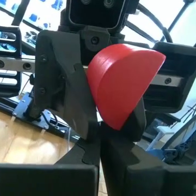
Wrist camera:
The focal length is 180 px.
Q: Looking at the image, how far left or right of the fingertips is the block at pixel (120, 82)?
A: My estimate is 1.1 centimeters right.
